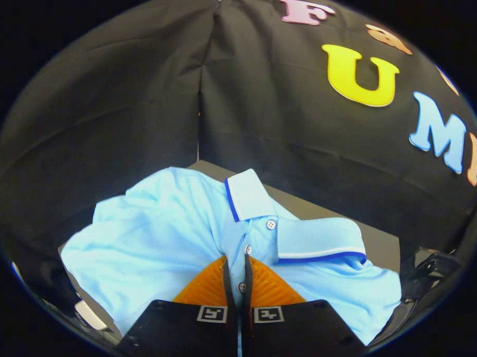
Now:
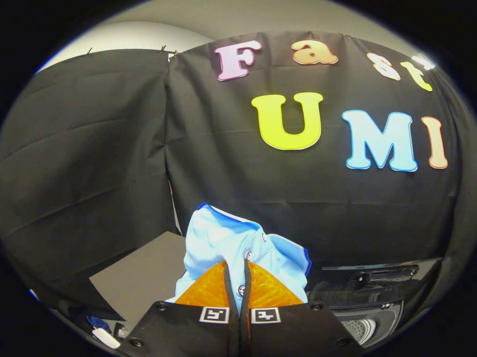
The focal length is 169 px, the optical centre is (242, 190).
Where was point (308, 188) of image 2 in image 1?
[365, 147]
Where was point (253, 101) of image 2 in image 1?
[324, 46]
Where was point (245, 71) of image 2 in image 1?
[316, 22]
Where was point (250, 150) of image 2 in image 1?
[312, 88]
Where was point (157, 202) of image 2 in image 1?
[179, 131]
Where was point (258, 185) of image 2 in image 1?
[312, 129]
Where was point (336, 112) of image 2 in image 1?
[408, 89]
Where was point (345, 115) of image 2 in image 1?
[416, 94]
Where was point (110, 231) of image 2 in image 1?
[112, 165]
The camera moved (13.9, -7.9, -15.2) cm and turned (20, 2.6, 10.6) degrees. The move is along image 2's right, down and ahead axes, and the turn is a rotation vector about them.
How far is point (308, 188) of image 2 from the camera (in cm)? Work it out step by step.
Same point in image 1: (365, 147)
Lens distortion: too large to triangulate
Depth by eye ≈ 74.3 cm
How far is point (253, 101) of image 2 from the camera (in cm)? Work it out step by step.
Same point in image 1: (324, 46)
Lens distortion: too large to triangulate
Depth by eye ≈ 68.6 cm
